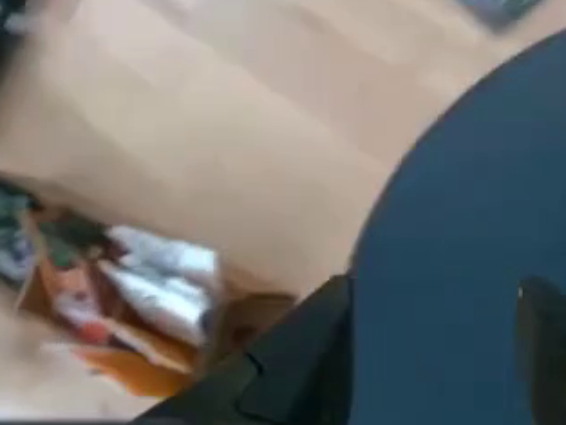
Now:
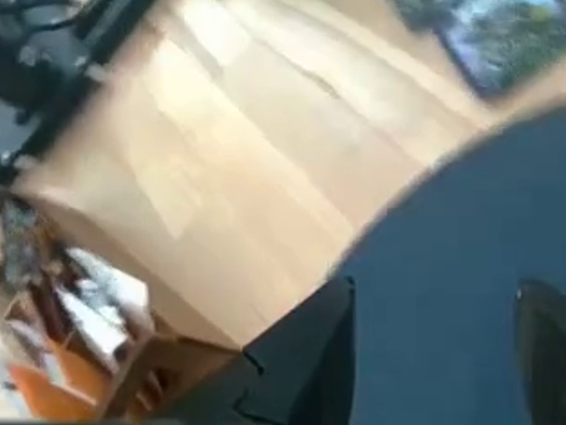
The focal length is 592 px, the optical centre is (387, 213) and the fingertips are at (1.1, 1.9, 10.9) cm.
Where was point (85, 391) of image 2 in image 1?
[178, 361]
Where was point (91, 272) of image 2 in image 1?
[135, 247]
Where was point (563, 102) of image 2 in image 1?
out of view
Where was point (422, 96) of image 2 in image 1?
[426, 26]
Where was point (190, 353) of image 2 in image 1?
[267, 307]
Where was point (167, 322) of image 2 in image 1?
[234, 282]
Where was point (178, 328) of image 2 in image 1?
[244, 286]
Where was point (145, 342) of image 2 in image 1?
[224, 305]
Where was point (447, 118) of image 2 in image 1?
[458, 47]
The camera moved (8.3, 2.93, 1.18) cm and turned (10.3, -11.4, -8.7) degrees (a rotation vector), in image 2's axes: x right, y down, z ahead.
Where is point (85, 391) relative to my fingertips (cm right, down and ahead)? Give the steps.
Same point in image 1: (178, 361)
Lens distortion: small
With the camera's turn undone = (178, 361) rotated by (-10.3, 11.4, 8.7) degrees = (267, 444)
Shift in x = 267 − 85 = 182 px
Pixels from centre = 267 − 387 = -120 px
Depth = (focal length × move right − pixels from centre × move ahead) / shift = (592 × 8.3 − (-120) × 1.18) / 182 = (4913.6 − (-141.6)) / 182 = 5055.2 / 182 = 27.8 cm
Right of the camera = (x − centre x) × depth / focal length = (85 − 387) × 27.8 / 592 = -14.2 cm
Down from the camera = (y − centre y) × depth / focal length = (391 − 213) × 27.8 / 592 = 8.4 cm
From the fingertips = (right, down, depth) − fingertips = (-14.2, 8.4, 27.8) − (1.1, 1.9, 10.9) = (-15.3, 6.5, 16.9) cm
Is that point where the fingertips would close? no
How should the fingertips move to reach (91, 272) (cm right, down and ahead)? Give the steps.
Same point in image 1: (135, 247)
Lens distortion: small
With the camera's turn undone = (135, 247) rotated by (-10.3, 11.4, 8.7) degrees = (251, 322)
Shift in x = 251 − 91 = 160 px
Pixels from centre = 251 − 387 = -136 px
Depth = (focal length × move right − pixels from centre × move ahead) / shift = (592 × 8.3 − (-136) × 1.18) / 160 = (4913.6 − (-160.48)) / 160 = 5074.08 / 160 = 31.7 cm
Right of the camera ≈ -16.0 cm
Down from the camera ≈ 3.2 cm
From the fingertips = (right, down, depth) − fingertips = (-16.0, 3.2, 31.7) − (1.1, 1.9, 10.9) = (-17.1, 1.3, 20.8) cm
Is that point where the fingertips would close? no
